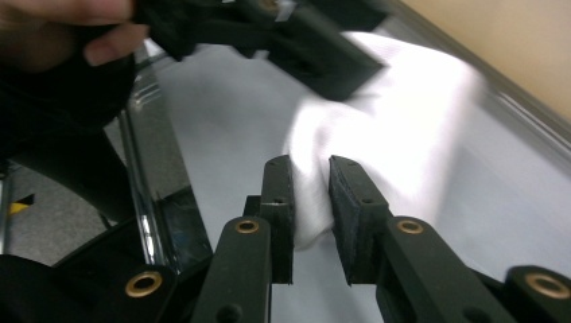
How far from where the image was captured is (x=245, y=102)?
0.185 metres

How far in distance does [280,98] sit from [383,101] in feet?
0.295

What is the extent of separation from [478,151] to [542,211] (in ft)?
0.116

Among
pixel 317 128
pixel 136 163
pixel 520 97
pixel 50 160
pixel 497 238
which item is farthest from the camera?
pixel 50 160

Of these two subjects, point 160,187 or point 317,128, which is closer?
point 317,128

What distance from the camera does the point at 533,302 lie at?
47 millimetres

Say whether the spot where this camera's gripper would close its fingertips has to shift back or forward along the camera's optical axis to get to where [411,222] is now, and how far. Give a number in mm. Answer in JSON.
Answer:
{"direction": "back", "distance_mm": 46}

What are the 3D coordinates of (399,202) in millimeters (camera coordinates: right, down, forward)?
(35, 13, 89)

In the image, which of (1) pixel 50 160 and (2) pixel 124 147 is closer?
(2) pixel 124 147

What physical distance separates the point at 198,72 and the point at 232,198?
0.106 meters

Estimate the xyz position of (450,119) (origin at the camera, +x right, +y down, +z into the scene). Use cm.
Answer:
(5.5, -1.4, 9.6)

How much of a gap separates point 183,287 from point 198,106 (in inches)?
6.00

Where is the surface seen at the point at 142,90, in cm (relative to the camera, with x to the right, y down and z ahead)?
(-10.2, -5.1, 20.9)

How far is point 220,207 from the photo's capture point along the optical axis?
0.152 meters

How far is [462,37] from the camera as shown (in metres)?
0.166

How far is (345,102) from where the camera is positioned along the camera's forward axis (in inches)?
4.07

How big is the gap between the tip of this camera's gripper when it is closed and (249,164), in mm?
57

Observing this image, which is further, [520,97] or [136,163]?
[136,163]

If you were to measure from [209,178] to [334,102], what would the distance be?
9.0cm

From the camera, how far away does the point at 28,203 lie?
98.2 cm

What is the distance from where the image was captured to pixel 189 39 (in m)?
0.087

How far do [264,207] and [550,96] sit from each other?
153mm

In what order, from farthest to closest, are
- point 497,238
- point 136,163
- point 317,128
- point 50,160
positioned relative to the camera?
point 50,160 → point 136,163 → point 497,238 → point 317,128

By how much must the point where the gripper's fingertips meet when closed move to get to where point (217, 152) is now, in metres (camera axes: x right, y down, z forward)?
(-0.048, -0.012, 0.058)

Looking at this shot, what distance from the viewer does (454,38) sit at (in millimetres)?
171

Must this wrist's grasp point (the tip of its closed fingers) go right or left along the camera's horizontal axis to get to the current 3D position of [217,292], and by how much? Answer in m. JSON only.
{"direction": "left", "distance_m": 0.020}

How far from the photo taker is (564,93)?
132 millimetres
